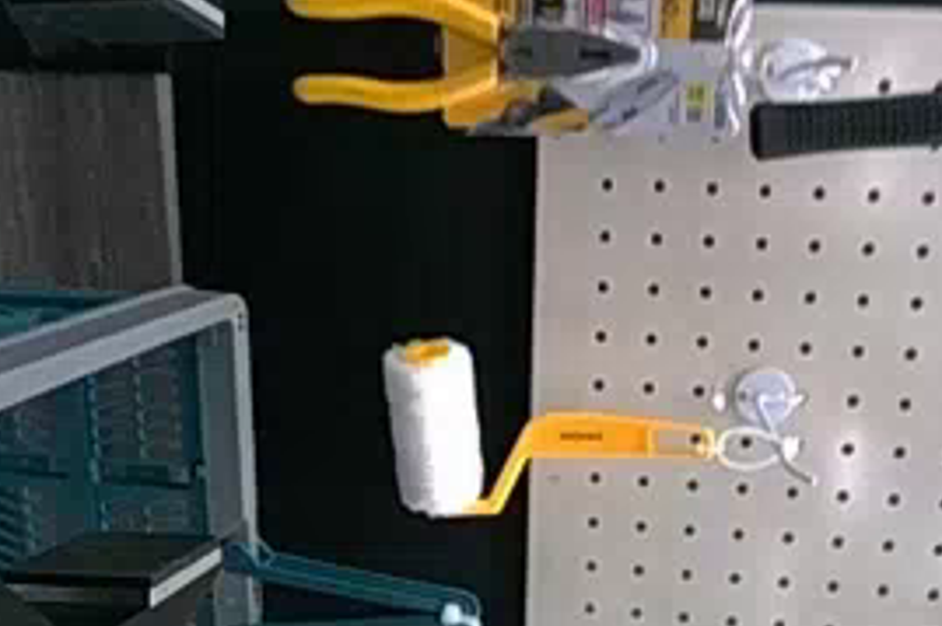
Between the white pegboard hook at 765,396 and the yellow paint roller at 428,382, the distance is 19.1 cm.
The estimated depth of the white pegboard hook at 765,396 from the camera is 43.0 cm.
